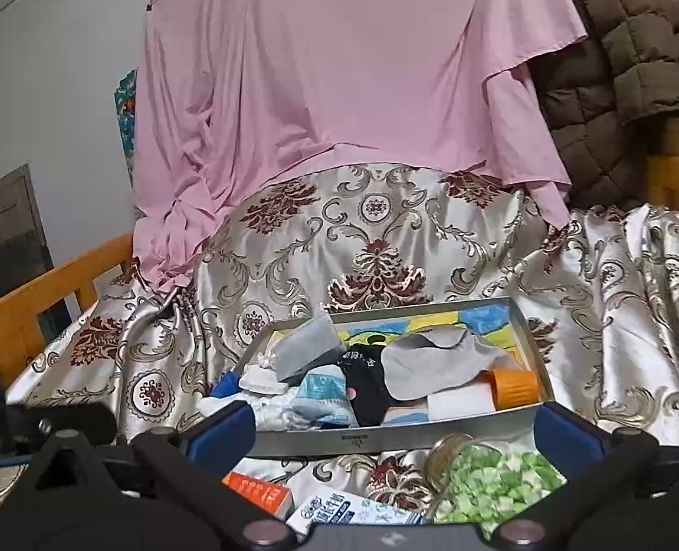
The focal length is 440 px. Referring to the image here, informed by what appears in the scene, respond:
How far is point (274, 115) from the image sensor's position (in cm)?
110.6

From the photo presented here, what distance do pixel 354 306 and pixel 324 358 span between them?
23.3 centimetres

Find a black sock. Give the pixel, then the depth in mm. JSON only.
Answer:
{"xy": [366, 385], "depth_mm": 396}

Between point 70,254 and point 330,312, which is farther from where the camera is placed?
point 70,254

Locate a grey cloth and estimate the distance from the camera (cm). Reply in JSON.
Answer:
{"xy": [438, 360], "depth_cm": 41.7}

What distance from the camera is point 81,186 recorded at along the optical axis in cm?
128.7

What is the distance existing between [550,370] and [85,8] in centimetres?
165.5

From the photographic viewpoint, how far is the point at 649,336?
1.191 feet

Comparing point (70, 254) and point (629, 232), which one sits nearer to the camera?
point (629, 232)

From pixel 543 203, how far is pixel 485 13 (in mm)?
450

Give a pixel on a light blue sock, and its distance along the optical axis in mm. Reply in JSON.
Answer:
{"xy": [322, 391], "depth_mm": 405}

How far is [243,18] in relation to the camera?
104.7 cm

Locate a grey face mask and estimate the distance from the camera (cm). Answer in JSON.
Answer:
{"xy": [311, 346], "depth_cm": 45.0}

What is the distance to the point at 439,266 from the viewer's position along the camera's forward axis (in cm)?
66.0

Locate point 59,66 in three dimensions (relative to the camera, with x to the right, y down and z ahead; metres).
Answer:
(-0.995, -0.728, 1.168)

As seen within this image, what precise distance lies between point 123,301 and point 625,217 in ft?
2.809

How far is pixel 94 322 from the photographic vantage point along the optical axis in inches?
23.86

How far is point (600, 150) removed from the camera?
667 mm

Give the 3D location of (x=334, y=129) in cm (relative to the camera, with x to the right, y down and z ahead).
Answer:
(-1.9, -35.9, 103.9)

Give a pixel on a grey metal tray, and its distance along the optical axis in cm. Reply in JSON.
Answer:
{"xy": [390, 438], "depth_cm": 35.7}

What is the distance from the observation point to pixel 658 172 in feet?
1.935

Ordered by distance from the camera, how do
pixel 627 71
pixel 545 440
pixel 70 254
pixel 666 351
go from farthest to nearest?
pixel 70 254, pixel 627 71, pixel 666 351, pixel 545 440
